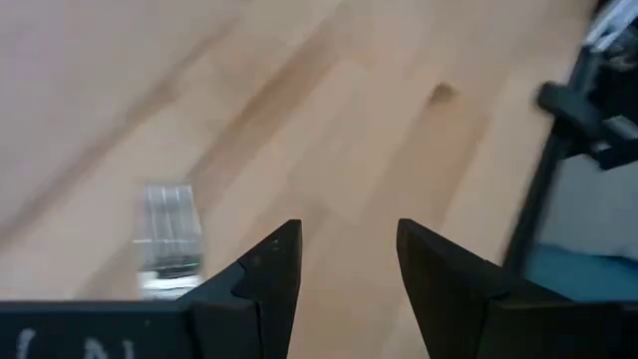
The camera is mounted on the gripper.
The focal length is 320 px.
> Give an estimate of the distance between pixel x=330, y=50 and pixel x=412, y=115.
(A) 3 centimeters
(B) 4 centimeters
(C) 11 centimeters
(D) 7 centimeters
D
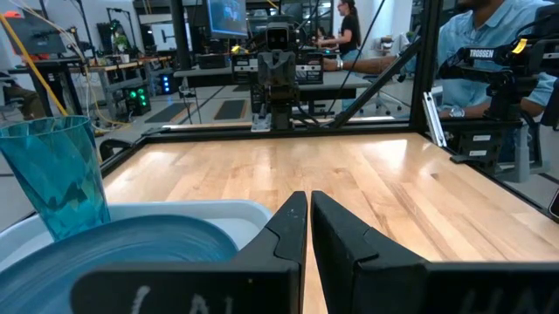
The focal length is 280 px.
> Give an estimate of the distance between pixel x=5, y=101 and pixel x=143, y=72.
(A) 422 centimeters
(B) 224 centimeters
B
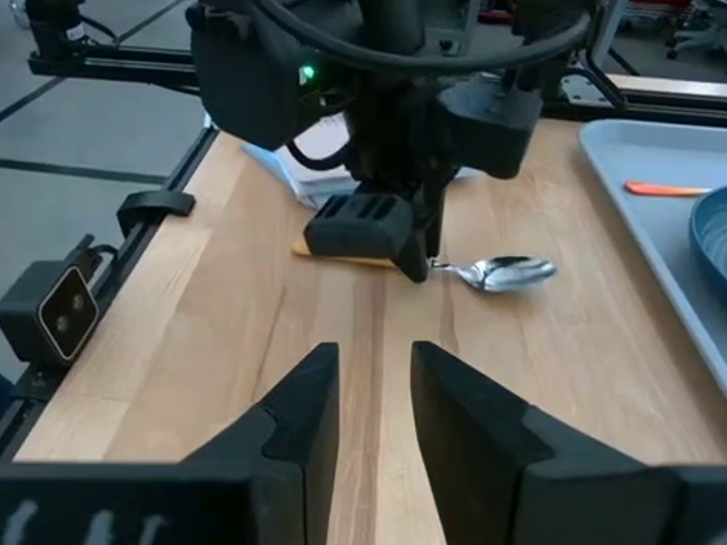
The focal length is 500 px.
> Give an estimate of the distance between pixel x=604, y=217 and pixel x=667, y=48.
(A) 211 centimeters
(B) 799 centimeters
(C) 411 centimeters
C
